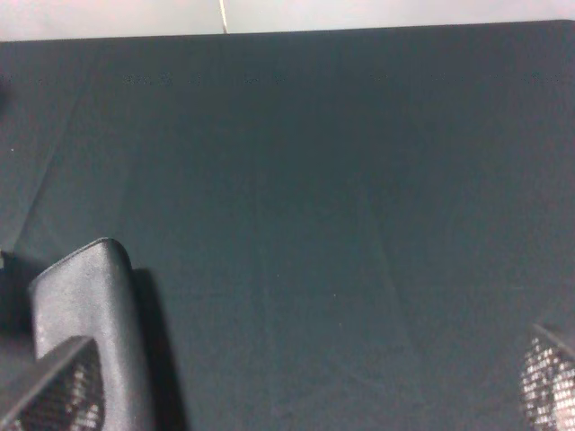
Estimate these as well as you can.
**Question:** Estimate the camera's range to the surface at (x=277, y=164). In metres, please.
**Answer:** 0.507

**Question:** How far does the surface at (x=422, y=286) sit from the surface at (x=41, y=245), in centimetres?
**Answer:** 31.3

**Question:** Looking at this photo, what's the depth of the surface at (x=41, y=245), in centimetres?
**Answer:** 46.1

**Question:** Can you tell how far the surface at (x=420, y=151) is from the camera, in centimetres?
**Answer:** 50.3

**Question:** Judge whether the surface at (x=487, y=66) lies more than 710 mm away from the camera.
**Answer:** No

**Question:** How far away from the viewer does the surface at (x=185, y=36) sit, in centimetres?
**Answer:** 63.1

